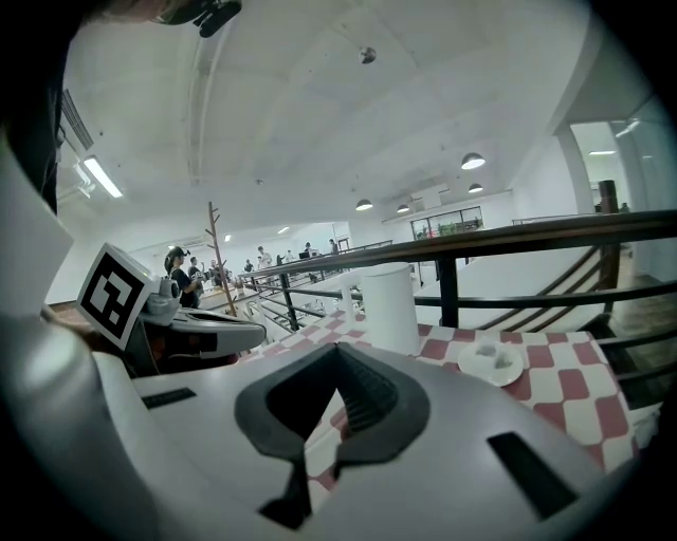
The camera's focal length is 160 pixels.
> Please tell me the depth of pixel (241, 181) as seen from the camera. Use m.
3.491
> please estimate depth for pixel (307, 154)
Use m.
3.321
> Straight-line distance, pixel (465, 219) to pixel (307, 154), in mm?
5741
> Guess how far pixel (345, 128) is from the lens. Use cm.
270.1
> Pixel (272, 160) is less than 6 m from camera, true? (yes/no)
yes
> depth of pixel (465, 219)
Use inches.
193.1
